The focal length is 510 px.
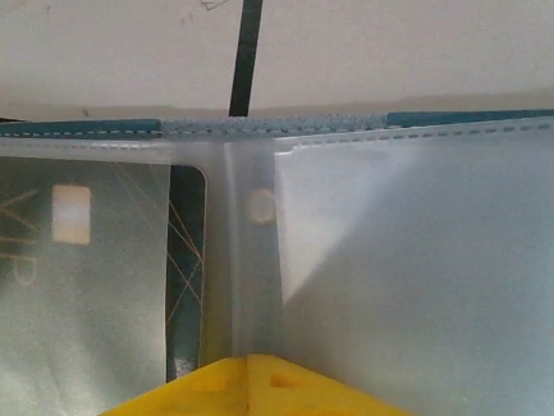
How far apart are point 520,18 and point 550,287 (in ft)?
0.133

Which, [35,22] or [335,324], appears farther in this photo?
[35,22]

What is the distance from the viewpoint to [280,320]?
0.284ft

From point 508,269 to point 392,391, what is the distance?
0.085ft

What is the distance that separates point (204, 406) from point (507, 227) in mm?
50

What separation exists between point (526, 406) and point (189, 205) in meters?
0.059

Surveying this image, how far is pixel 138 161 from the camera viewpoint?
8.8 centimetres

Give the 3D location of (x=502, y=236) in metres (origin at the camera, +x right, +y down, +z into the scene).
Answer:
(0.032, 0.004, 0.075)

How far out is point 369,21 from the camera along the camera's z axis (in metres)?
0.087

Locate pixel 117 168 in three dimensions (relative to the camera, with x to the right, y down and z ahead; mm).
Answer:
(-29, -7, 89)

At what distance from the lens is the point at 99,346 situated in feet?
0.301

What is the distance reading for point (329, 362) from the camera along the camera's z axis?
8.5 cm

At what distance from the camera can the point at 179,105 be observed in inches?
3.92

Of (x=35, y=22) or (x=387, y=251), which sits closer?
(x=387, y=251)

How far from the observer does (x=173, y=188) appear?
3.40 inches

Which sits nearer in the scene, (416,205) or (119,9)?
(416,205)

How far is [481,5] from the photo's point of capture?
0.266ft

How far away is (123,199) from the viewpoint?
0.290 feet

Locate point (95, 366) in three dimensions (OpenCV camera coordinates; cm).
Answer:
(-3.4, 3.0, 9.2)

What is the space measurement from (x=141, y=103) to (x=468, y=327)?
0.073 meters
